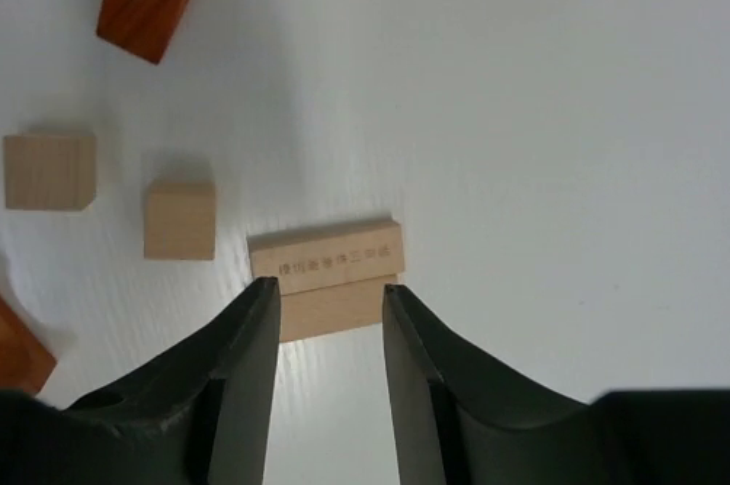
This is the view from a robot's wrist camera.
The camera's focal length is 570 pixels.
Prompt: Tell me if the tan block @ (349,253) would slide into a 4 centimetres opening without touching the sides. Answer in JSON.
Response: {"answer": true}

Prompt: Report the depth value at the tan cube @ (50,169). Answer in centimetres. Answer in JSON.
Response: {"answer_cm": 23.0}

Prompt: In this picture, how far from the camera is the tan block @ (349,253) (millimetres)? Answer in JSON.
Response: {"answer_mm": 279}

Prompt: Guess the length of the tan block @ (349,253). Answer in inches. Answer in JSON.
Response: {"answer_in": 2.9}

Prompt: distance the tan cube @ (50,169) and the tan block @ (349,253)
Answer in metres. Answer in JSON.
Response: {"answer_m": 0.137}

